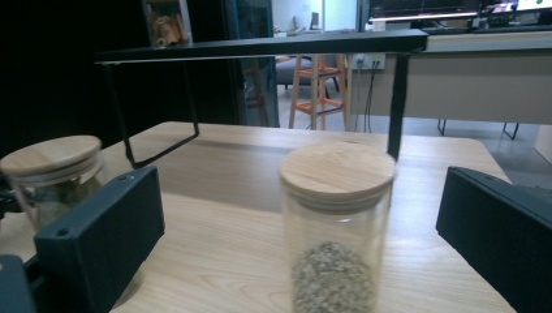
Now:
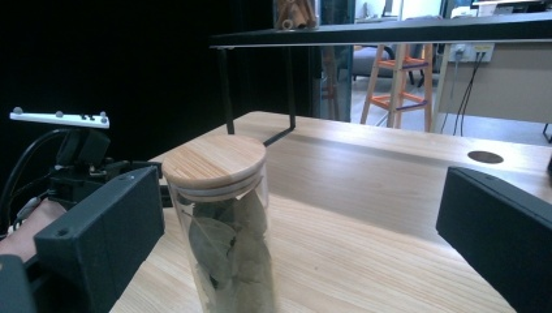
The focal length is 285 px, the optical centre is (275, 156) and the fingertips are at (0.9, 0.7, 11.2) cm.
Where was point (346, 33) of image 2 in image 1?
[218, 48]
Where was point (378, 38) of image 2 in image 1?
[253, 52]
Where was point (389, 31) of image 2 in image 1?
[257, 47]
